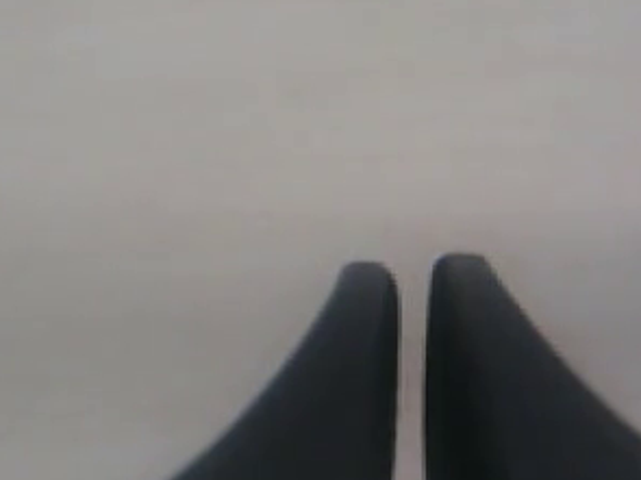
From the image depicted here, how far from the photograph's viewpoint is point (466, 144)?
1.475 feet

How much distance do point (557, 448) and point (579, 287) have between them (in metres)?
0.305

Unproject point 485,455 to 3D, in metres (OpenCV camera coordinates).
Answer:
(0.012, 0.015, 0.078)

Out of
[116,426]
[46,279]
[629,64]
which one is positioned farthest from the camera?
[629,64]

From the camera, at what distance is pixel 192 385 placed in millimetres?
369

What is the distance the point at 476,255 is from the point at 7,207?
201mm

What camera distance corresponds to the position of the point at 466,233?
405mm

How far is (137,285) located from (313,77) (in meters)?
0.152

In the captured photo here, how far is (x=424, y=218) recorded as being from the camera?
416 millimetres

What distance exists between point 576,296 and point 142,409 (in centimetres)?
15.0

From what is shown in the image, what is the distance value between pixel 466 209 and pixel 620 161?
0.222 ft

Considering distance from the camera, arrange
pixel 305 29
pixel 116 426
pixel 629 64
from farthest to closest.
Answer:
pixel 305 29 > pixel 629 64 > pixel 116 426

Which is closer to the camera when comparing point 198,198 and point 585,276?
point 585,276

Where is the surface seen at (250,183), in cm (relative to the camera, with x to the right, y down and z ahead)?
(-2.9, -2.4, 45.1)

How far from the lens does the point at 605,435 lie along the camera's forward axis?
0.265 feet

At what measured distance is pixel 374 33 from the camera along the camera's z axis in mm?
536

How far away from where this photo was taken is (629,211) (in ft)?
1.315

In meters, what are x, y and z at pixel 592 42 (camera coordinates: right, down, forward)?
(0.131, -0.094, 0.501)

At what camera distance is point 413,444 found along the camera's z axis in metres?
0.119

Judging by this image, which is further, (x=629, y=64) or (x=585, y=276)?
(x=629, y=64)

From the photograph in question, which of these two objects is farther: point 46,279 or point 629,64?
point 629,64

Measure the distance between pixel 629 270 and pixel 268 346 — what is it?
0.129m

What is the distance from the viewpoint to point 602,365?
1.136 ft
